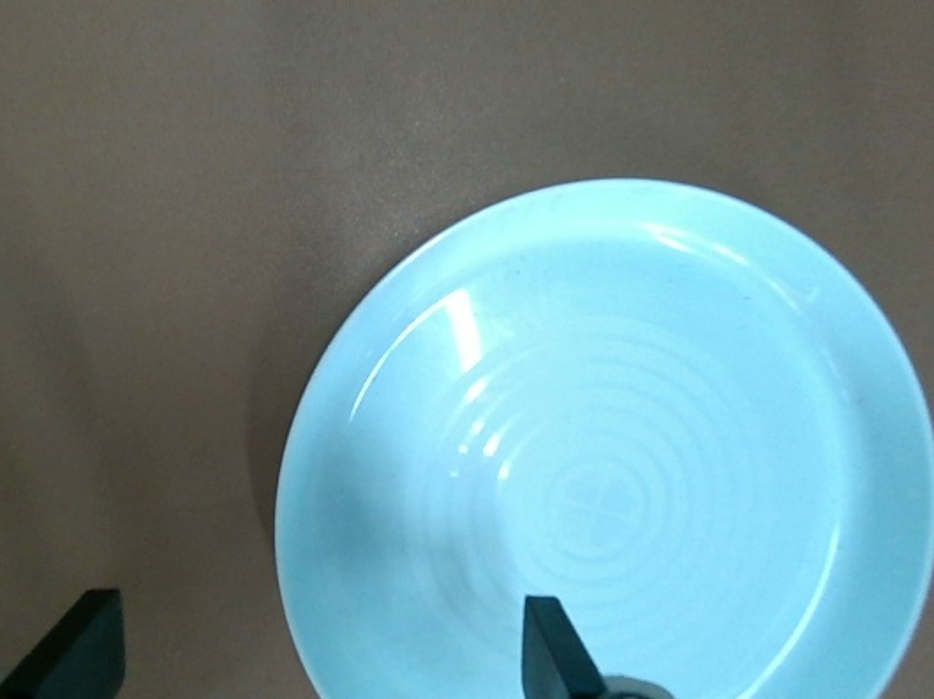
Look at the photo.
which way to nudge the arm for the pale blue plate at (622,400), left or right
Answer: right
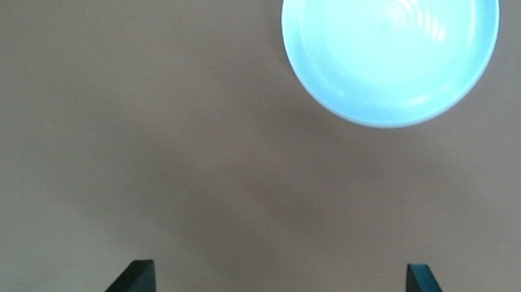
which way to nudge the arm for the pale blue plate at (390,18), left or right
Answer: right
